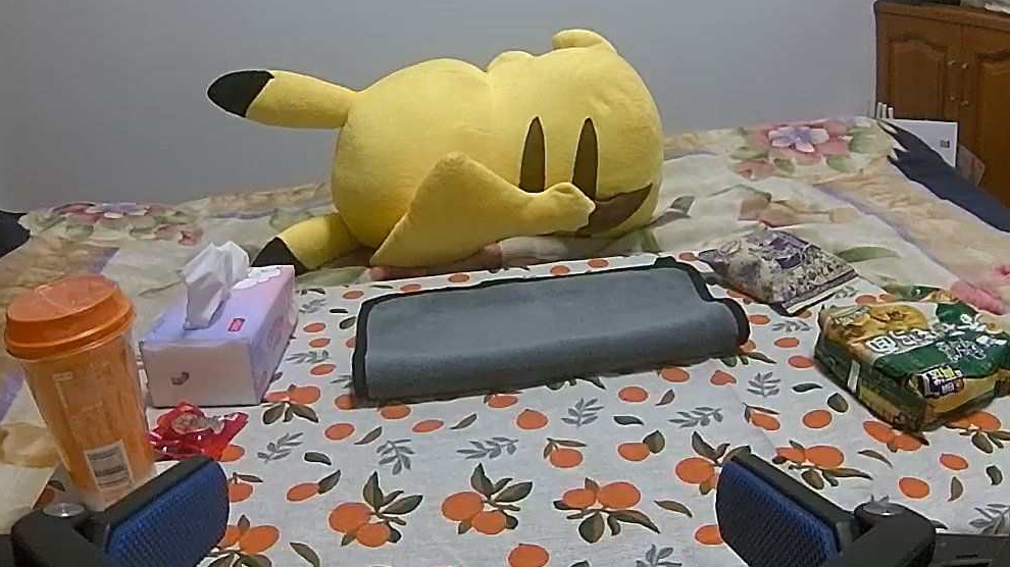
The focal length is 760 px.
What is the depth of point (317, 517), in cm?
42.3
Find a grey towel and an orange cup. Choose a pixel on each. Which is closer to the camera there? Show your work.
Grey towel: at (535, 327), depth ≈ 60.8 cm
Orange cup: at (64, 327), depth ≈ 38.1 cm
Depths: 38.1 < 60.8
Closer to the camera: orange cup
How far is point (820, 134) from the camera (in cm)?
118.3
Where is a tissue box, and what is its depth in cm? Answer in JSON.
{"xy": [223, 364], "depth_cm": 53.8}
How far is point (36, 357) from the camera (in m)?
0.374
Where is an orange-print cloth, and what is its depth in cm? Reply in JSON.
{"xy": [541, 525], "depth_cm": 40.5}
